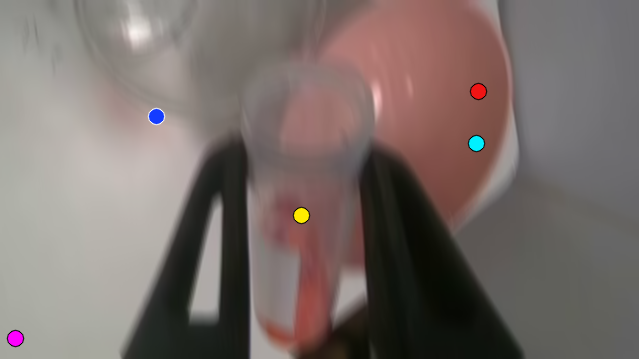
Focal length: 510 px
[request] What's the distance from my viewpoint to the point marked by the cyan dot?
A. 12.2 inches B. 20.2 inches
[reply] A
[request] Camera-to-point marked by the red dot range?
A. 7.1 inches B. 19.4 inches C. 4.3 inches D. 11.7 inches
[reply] D
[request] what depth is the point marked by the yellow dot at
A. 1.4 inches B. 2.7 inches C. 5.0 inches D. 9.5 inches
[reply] C
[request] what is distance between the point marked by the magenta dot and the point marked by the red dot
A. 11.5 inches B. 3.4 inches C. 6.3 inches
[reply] A
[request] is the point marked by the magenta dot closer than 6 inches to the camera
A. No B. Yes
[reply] A
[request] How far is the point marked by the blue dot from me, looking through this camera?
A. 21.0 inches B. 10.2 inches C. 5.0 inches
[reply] B
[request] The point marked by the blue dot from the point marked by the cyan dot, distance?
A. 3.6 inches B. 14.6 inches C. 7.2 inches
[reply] C
